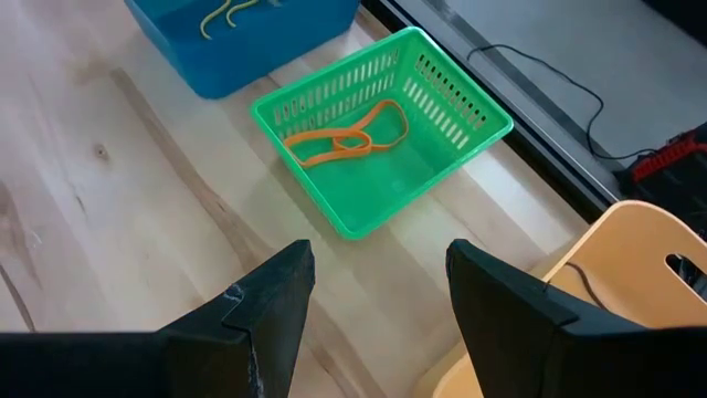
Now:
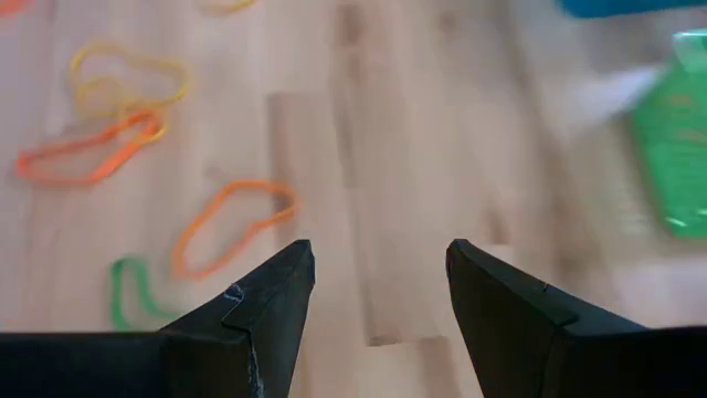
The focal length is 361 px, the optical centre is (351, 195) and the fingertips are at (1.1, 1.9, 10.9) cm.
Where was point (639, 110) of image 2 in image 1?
[282, 154]
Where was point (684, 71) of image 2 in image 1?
[275, 126]
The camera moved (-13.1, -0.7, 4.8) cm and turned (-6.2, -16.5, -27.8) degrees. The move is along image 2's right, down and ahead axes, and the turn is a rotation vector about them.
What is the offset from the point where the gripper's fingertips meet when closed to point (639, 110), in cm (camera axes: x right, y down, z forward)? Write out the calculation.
Same point in image 1: (282, 154)
Lens distortion: small
Without the rotation = (282, 154) rotated by (6.2, 16.5, 27.8) degrees = (420, 112)
Disparity in x = 420 - 639 = -219 px
Pixels from centre = 420 - 351 = 69 px
Depth = (focal length × move right - pixels from centre × move ahead) / disparity = (361 × (-13.1) - 69 × 4.8) / (-219) = (-4729.1 - 331.2) / (-219) = -5060.3 / (-219) = 23.1 cm
Right of the camera ≈ 18.7 cm
Down from the camera ≈ -5.5 cm
Offset = (right, down, depth) - fingertips = (18.7, -5.5, 23.1) - (1.1, 1.9, 10.9) = (17.6, -7.4, 12.2) cm
Between the fingers? no
